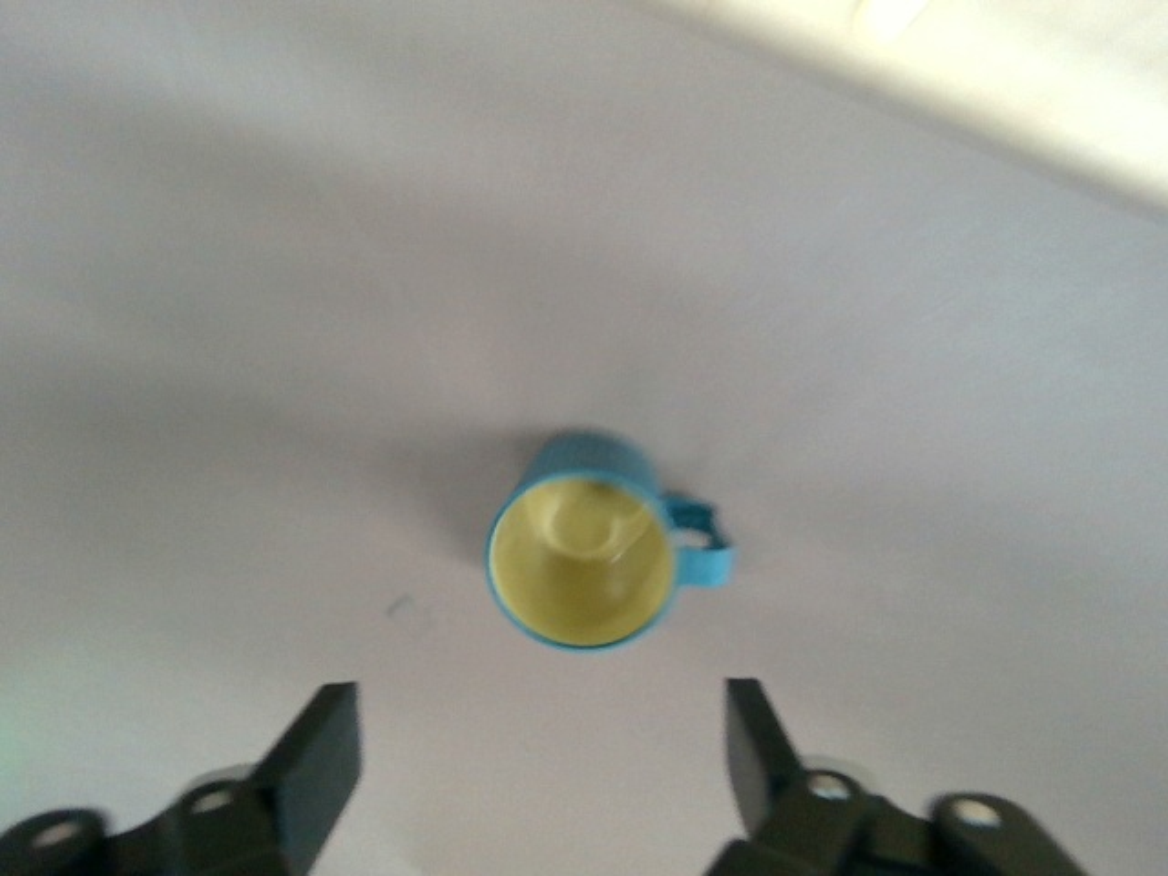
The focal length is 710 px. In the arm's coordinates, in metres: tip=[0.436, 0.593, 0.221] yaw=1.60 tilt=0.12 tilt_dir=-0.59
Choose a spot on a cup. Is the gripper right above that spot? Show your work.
Cup: pixel (581, 566)
Going straight down, the gripper lands at: (594, 459)
Offset right in the picture ≈ -0.008 m
Offset up in the picture ≈ -0.057 m
Picture right, in the arm's axes = (cos(yaw), sin(yaw)) = (cos(1.60), sin(1.60)) = (-0.029, 1.000)
Picture up, in the arm's axes = (-sin(yaw), cos(yaw)) = (-1.000, -0.029)
Move = offset right × picture right + offset up × picture up = -0.008 × (-0.029, 1.000) + (-0.057) × (-1.000, -0.029) = (0.057, -0.006) m
New position = tip + move = (0.436, 0.593) + (0.057, -0.006) = (0.493, 0.587) m
Length of the move = √(0.057² + (-0.006)²) = 0.057 m
Lined up (within 0.02 m)? 0.057 ≥ 0.02, so no
